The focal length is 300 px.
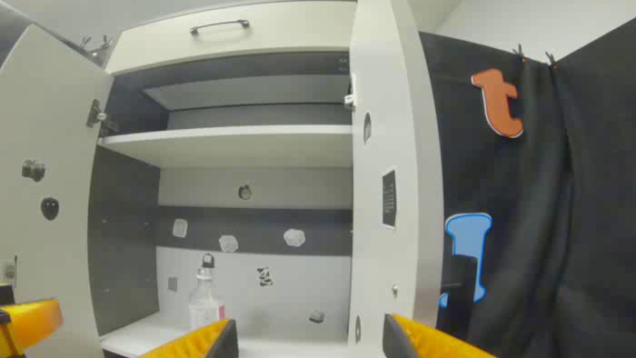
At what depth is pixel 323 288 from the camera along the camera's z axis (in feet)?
2.166

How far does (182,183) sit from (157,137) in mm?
280

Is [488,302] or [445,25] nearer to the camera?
[488,302]

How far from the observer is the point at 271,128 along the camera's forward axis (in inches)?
17.42

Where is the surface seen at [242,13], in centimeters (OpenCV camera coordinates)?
(-14.0, -36.6, 46.2)

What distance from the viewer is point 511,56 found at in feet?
2.544

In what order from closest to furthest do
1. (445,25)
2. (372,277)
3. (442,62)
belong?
(372,277)
(442,62)
(445,25)

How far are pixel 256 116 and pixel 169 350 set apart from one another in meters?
0.670

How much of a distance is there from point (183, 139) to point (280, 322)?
1.778 feet

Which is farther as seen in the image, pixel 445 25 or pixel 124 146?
pixel 445 25

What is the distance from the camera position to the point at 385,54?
0.217 metres

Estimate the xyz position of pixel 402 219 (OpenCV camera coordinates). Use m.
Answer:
(0.055, 0.029, 0.178)

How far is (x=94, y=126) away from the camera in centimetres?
41.5

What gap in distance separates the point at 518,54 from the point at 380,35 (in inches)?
37.31

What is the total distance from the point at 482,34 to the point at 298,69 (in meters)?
1.335

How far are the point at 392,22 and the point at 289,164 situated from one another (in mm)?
527

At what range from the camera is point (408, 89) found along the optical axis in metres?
0.166

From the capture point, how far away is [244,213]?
2.276 ft

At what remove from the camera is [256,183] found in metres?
0.705

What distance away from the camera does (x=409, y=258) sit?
159 millimetres

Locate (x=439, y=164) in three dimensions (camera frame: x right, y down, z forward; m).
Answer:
(0.069, -0.011, 0.155)

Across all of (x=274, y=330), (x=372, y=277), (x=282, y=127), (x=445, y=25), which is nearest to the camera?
(x=372, y=277)

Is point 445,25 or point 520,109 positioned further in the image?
point 445,25
